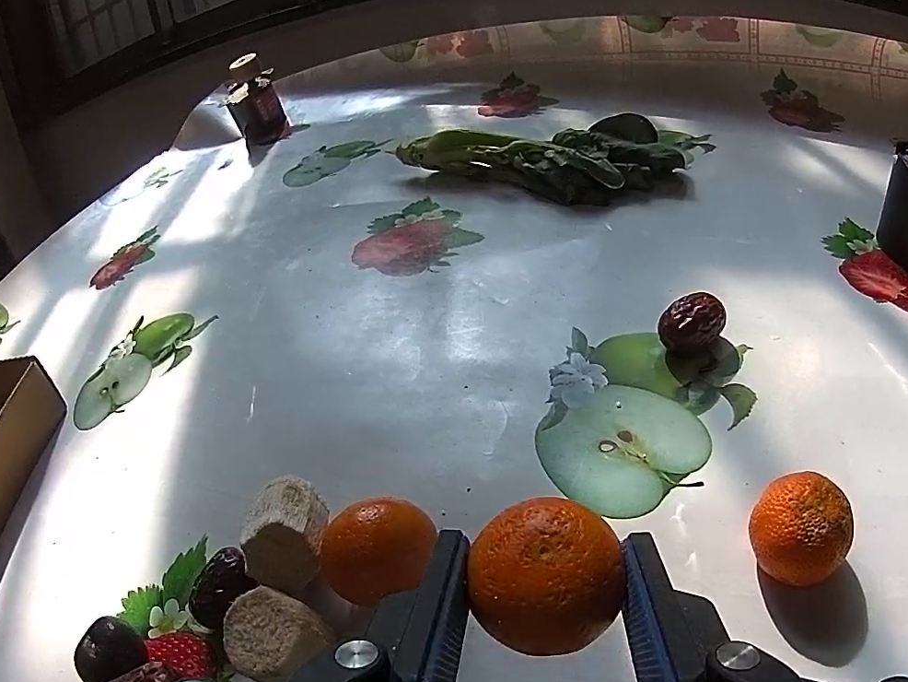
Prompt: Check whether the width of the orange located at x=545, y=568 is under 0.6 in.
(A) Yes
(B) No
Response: (B) No

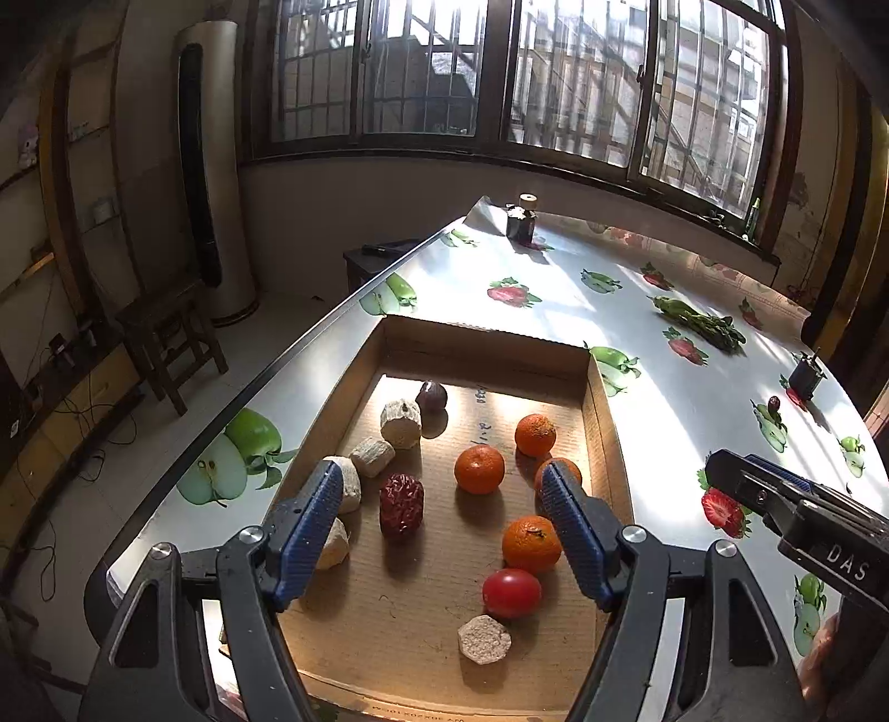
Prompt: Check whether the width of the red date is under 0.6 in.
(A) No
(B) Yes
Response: (A) No

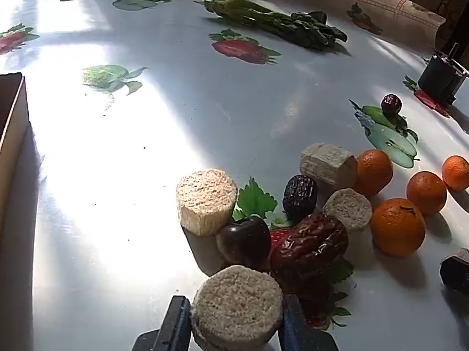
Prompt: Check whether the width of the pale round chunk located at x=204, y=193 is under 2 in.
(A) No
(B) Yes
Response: (B) Yes

